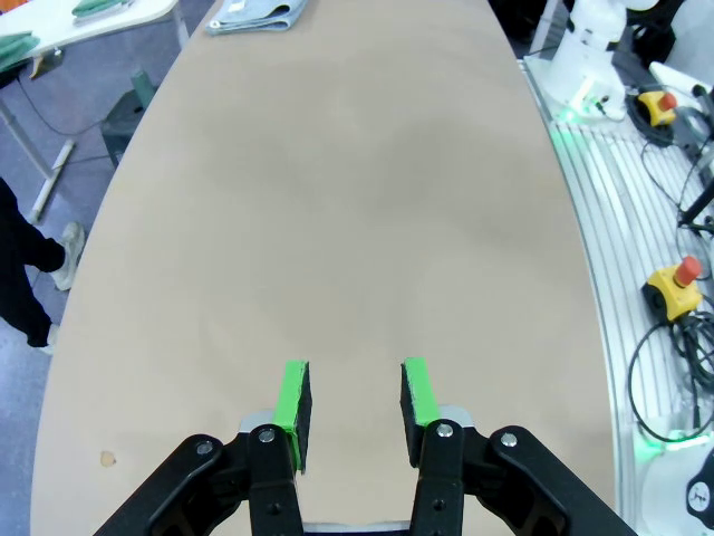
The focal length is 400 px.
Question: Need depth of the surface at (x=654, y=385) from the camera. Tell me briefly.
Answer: 48.0 cm.

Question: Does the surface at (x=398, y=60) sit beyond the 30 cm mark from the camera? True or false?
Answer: True.

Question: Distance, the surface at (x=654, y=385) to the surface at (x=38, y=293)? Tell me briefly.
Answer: Straight line: 201.2 cm.

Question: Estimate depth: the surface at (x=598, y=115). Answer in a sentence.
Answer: It's about 70.0 cm away.

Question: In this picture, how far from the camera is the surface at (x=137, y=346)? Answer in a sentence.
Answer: The depth is 36.7 cm.

